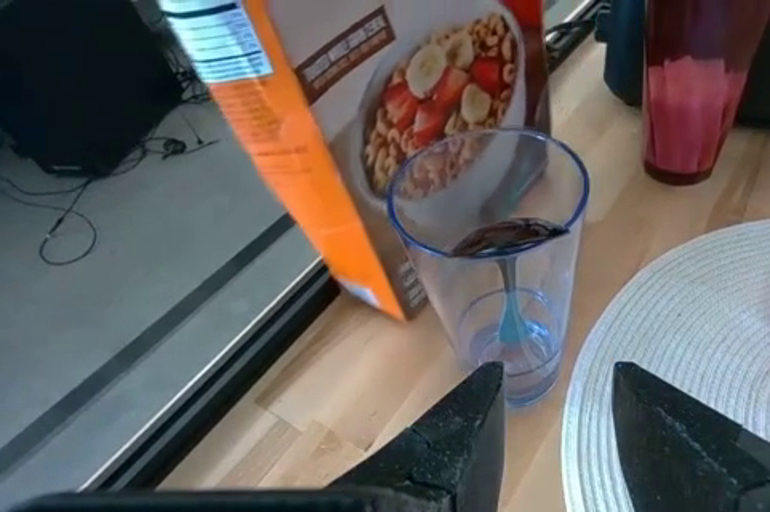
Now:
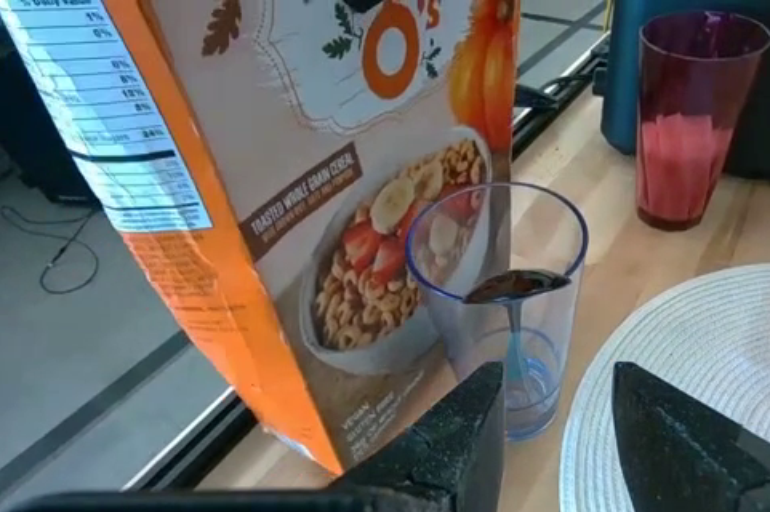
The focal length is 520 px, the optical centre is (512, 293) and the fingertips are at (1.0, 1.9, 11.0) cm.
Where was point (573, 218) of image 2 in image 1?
[576, 168]
